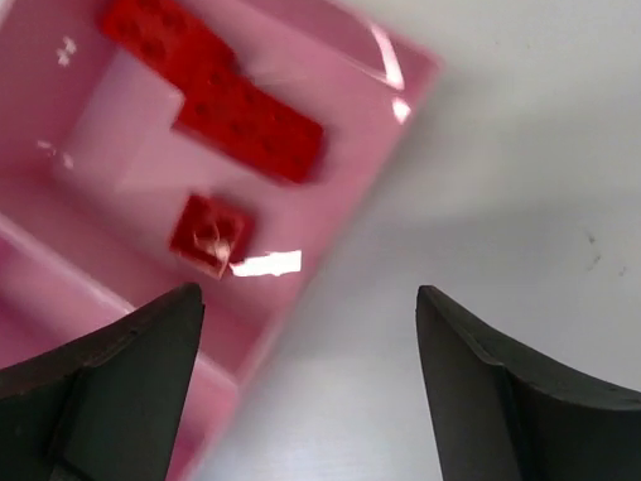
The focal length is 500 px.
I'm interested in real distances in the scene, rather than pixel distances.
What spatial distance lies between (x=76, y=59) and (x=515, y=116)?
0.224 metres

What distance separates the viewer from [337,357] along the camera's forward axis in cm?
26.0

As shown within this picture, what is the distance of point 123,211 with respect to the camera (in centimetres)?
26.7

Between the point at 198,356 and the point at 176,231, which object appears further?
the point at 176,231

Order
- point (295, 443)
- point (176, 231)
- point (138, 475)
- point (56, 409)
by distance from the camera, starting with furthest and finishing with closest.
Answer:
point (295, 443) > point (176, 231) > point (138, 475) > point (56, 409)

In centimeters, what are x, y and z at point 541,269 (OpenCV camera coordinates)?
(11.1, 1.5, 24.6)

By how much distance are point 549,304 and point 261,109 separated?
0.171m

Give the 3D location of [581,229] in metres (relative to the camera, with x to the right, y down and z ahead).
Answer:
(0.129, -0.006, 0.243)

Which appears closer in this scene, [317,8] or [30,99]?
[317,8]

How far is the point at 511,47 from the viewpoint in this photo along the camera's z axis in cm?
24.3

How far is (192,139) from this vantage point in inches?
10.25

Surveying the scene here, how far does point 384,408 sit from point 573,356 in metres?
0.099

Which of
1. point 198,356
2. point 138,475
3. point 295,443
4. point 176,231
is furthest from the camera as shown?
point 295,443

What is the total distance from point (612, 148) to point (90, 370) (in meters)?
0.249

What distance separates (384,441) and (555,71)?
207 mm

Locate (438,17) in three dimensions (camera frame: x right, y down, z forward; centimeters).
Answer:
(6.0, -11.3, 24.6)

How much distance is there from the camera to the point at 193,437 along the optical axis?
266 mm

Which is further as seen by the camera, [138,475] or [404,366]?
[404,366]

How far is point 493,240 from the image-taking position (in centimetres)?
24.8

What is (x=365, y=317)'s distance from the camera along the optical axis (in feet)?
0.844

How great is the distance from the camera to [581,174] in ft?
0.792

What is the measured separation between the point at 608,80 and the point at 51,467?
0.270 metres

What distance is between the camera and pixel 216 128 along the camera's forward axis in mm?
228
